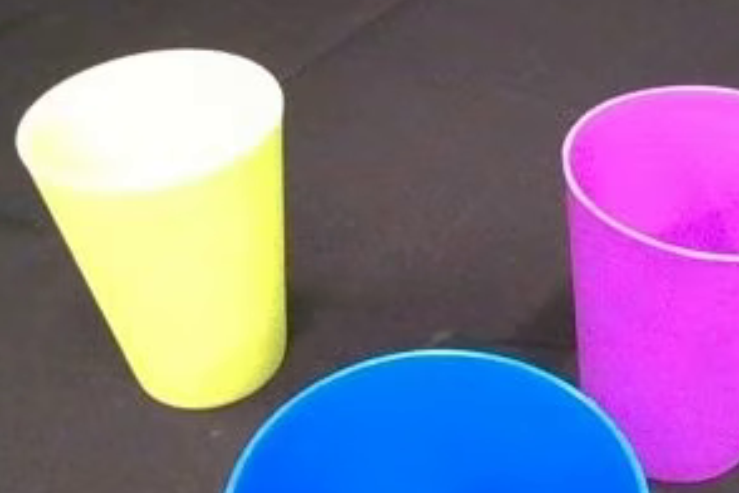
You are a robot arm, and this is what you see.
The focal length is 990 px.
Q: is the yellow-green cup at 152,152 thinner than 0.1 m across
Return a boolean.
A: true
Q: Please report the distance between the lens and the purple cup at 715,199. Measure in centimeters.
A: 25.0 cm
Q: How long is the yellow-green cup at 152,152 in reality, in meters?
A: 0.093 m
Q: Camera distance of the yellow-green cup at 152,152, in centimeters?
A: 27.1 cm
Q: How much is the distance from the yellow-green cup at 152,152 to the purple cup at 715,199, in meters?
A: 0.150 m
